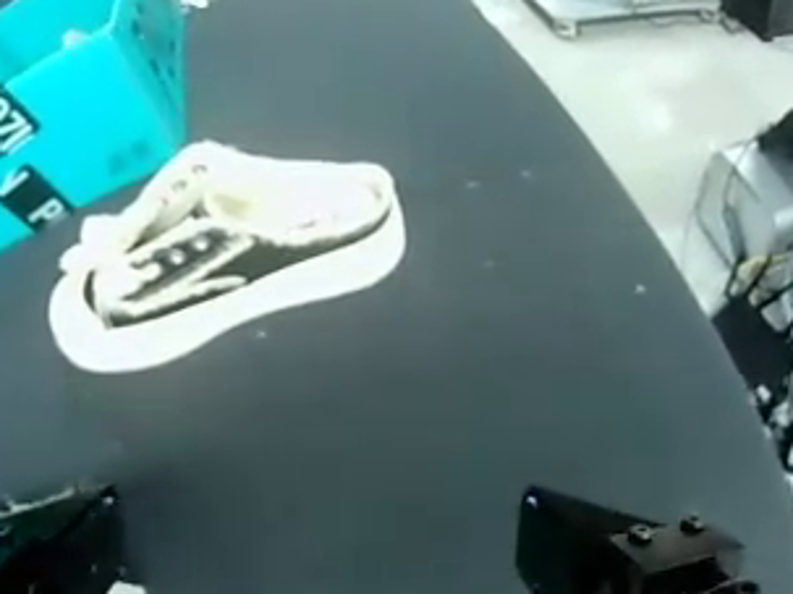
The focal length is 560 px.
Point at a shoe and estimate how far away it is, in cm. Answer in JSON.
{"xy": [234, 236], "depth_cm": 30.8}
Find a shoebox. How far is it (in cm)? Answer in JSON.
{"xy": [53, 108], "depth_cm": 42.7}
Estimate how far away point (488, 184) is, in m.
0.389
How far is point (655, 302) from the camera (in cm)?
29.9
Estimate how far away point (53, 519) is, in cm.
8.3
